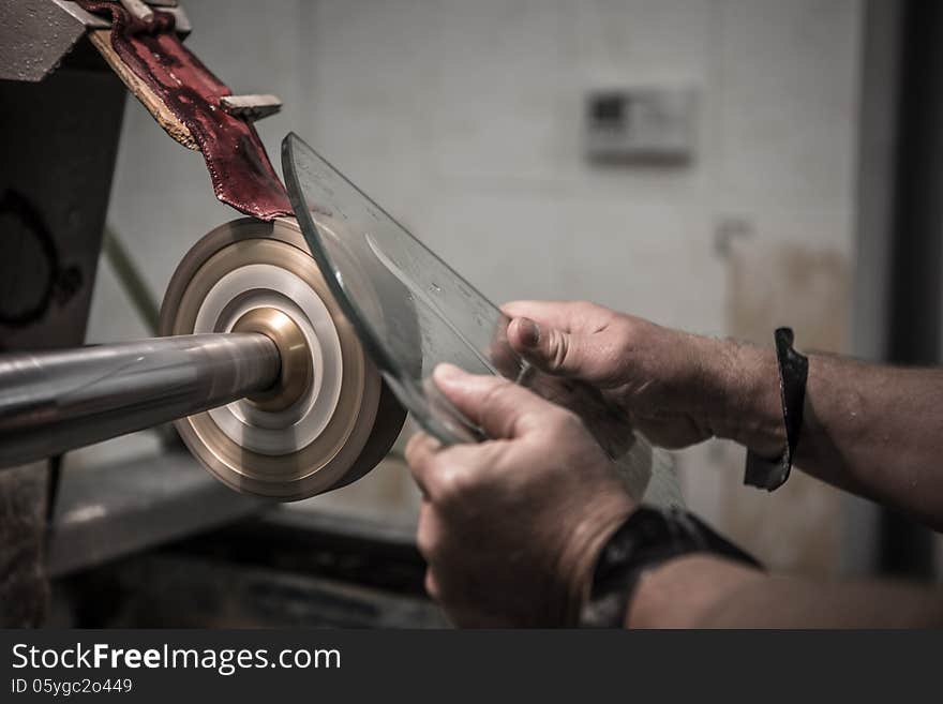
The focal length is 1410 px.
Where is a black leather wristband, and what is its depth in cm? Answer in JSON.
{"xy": [644, 555], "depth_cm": 62.5}
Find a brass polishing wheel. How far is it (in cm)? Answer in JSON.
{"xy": [313, 374], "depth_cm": 72.6}
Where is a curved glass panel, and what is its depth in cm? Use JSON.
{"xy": [398, 294], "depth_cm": 70.4}
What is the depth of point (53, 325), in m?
0.902
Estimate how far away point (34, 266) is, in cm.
87.8
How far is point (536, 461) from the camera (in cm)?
64.2
